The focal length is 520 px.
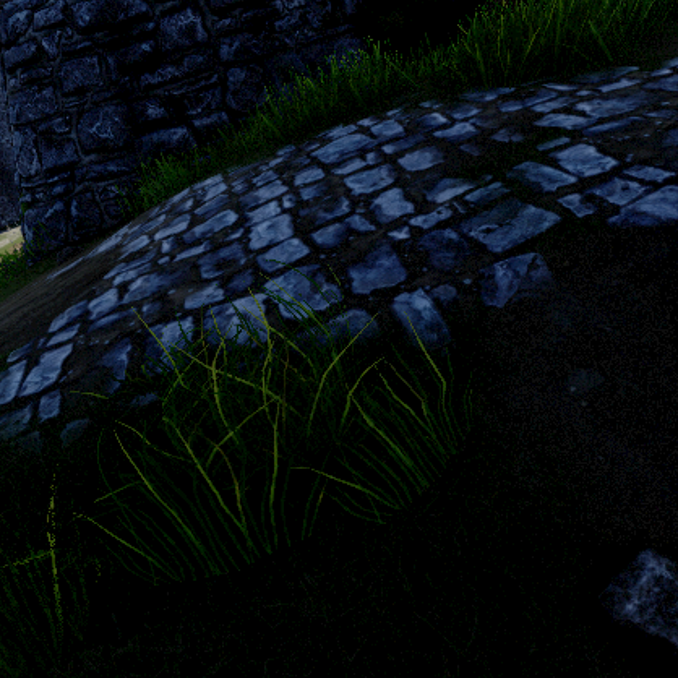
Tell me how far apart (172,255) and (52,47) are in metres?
6.16

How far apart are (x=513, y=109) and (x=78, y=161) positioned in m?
6.47

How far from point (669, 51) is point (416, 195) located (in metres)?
2.38

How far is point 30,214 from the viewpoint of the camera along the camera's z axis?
25.0 feet

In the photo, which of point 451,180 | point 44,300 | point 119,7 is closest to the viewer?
point 451,180

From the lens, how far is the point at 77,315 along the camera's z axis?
9.15 ft

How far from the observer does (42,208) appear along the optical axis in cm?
744

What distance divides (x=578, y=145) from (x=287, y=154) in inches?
84.3

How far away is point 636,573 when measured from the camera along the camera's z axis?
1462mm

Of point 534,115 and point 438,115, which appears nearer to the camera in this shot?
point 534,115

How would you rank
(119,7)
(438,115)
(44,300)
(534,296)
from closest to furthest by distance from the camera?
(534,296) → (44,300) → (438,115) → (119,7)

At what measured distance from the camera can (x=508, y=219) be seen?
2414 mm

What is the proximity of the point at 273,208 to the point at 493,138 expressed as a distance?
136 cm

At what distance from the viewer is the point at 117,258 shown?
3.50m

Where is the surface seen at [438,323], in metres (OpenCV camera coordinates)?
(0.38, -0.06, 2.07)

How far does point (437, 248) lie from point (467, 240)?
0.44ft

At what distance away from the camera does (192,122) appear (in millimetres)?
7956

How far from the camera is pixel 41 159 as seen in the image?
7319 mm

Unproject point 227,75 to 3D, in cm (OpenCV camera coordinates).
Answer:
(-176, -417, 788)

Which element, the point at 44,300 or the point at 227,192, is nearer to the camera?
the point at 44,300

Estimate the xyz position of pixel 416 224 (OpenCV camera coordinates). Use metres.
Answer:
(0.37, -0.56, 2.58)

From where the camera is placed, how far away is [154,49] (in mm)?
7548
